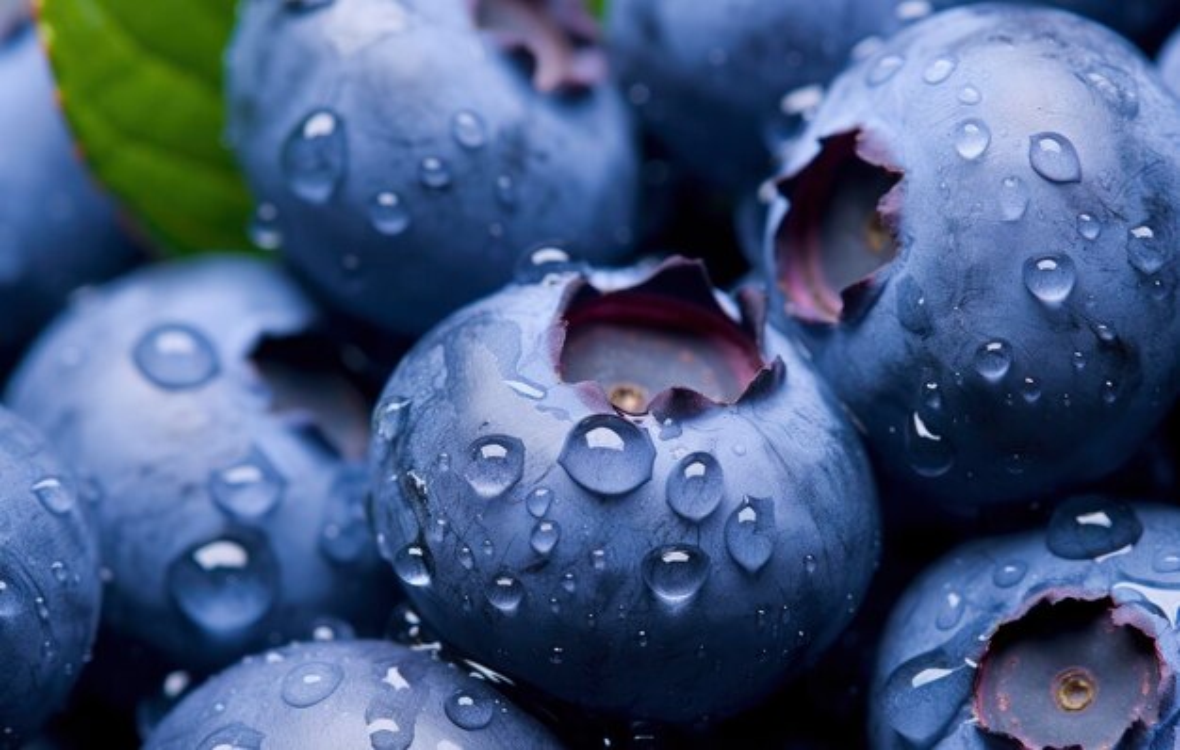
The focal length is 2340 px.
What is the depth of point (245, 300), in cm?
8.4
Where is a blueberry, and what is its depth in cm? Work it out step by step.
Position in the image: (624, 494)
Edges: (383, 396), (862, 592)
Size in the image = √((862 − 383)² + (592 − 396)²) = 518 px
Physical size ≈ 1.5 cm
Distance from the camera = focal length × physical size ÷ size in the image = 2340 × 1.5 ÷ 518 = 6.8 cm
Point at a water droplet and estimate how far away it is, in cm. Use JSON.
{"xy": [225, 585], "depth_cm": 7.7}
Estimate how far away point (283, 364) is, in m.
0.083
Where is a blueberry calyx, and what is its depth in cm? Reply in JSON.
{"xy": [664, 343], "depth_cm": 7.3}
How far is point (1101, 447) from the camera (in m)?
0.071
